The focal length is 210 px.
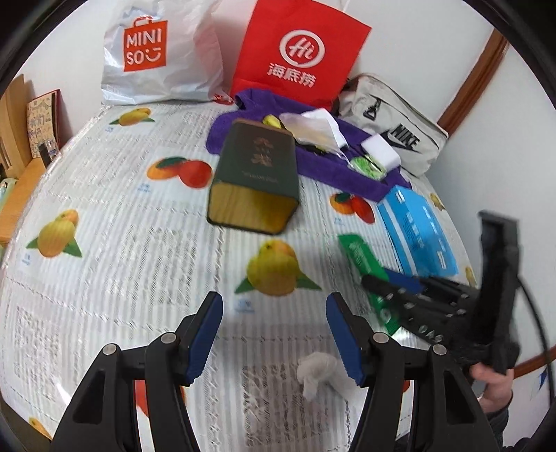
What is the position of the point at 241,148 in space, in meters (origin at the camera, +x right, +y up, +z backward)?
(-0.032, 0.090, -0.191)

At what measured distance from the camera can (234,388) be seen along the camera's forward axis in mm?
138

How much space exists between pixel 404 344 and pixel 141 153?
41.9cm

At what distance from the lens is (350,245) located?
21.9 cm

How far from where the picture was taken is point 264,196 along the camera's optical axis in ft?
0.579

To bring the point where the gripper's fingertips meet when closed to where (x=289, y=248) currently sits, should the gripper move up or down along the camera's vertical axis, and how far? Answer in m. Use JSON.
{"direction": "up", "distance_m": 0.027}

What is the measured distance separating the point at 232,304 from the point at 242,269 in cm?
3.5

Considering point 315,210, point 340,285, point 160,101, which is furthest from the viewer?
point 160,101

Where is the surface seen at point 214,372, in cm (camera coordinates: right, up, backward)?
(-4.7, -10.3, -14.0)

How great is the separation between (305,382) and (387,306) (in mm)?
110

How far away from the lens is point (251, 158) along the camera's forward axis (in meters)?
0.186

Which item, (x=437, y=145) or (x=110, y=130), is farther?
(x=437, y=145)

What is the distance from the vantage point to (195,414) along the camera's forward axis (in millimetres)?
116

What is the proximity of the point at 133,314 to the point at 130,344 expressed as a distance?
2.6 centimetres

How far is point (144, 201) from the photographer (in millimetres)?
198

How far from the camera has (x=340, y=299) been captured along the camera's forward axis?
106 millimetres

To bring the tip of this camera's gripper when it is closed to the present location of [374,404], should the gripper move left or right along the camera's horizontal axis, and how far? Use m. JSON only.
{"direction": "right", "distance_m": 0.029}

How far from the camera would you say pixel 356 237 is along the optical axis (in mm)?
226

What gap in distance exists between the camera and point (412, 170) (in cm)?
48.1

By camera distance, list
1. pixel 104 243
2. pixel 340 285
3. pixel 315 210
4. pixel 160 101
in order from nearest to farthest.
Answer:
pixel 104 243, pixel 340 285, pixel 315 210, pixel 160 101

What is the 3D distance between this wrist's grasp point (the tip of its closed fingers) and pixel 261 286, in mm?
64

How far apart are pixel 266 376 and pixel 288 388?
2.2 cm

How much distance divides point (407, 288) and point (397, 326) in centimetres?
4.2

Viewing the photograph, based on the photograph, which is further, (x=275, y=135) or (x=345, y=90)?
(x=345, y=90)

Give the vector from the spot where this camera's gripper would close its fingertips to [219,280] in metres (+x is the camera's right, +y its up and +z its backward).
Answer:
(-0.048, 0.000, -0.052)

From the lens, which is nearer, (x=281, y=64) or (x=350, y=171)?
(x=350, y=171)

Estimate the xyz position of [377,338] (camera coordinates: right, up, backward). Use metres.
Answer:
(0.042, -0.039, -0.072)
